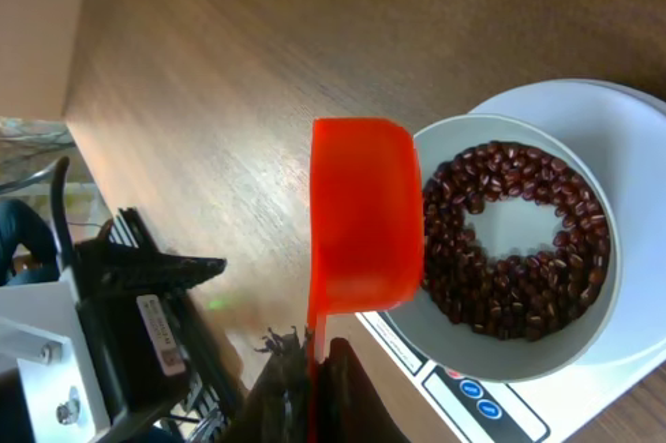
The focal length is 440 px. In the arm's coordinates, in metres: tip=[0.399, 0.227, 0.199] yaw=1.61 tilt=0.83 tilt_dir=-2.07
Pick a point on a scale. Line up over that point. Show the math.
Scale: at (658, 164)
Going straight down, the gripper lands at: (551, 261)
Gap right in the picture ≈ 0.040 m
Gap up in the picture ≈ 0.046 m
Picture right, in the arm's axes = (cos(yaw), sin(yaw)) = (cos(1.61), sin(1.61)) = (-0.039, 0.999)
Picture up, in the arm's axes = (-sin(yaw), cos(yaw)) = (-0.999, -0.039)
Move = gap right · picture right + gap up · picture up = 0.040 · (-0.039, 0.999) + 0.046 · (-0.999, -0.039) = (-0.048, 0.038) m
Goal = tip + move = (0.399, 0.227) + (-0.048, 0.038) = (0.351, 0.265) m
Distance to move = √((-0.048)² + 0.038²) = 0.061 m
Lined up before the move (within 0.02 m)? 0.061 ≥ 0.02, so no
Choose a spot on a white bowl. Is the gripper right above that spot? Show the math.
White bowl: at (515, 225)
Going straight down, the gripper lands at: (551, 261)
Gap right in the picture ≈ -0.018 m
Gap up in the picture ≈ 0.016 m
Picture right, in the arm's axes = (cos(yaw), sin(yaw)) = (cos(1.61), sin(1.61)) = (-0.039, 0.999)
Picture up, in the arm's axes = (-sin(yaw), cos(yaw)) = (-0.999, -0.039)
Move = gap right · picture right + gap up · picture up = -0.018 · (-0.039, 0.999) + 0.016 · (-0.999, -0.039) = (-0.015, -0.019) m
Goal = tip + move = (0.399, 0.227) + (-0.015, -0.019) = (0.384, 0.208) m
Distance to move = √((-0.015)² + (-0.019)²) = 0.024 m
Lined up (within 0.02 m)? 0.024 ≥ 0.02, so no
